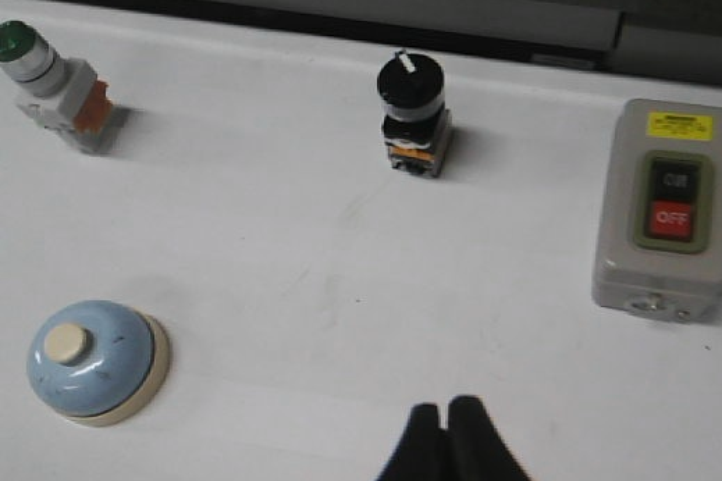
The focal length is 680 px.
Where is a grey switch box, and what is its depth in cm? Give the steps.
Pixel: (665, 221)
Opposite edges: (656, 319), (682, 104)
Apparent size = sqrt((682 - 656)^2 + (319 - 104)^2) = 217 px
Real size: about 10.9 cm
Depth = focal length * real size / apparent size = 680 * 10.9 / 217 = 34.2 cm
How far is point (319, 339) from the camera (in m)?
0.36
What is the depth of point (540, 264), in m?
0.37
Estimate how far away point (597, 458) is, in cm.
32.6
